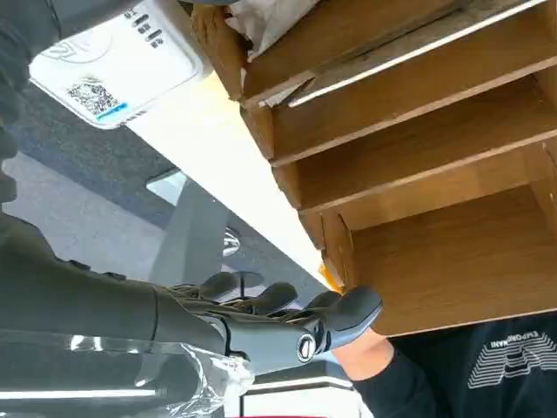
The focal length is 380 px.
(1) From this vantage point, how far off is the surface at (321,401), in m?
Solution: approx. 4.698 m
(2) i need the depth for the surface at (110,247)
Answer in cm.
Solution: approx. 198.1 cm
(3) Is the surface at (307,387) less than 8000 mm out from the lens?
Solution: yep
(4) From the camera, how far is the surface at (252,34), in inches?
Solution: approx. 5.6 in
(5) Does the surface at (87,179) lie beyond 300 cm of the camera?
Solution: nope
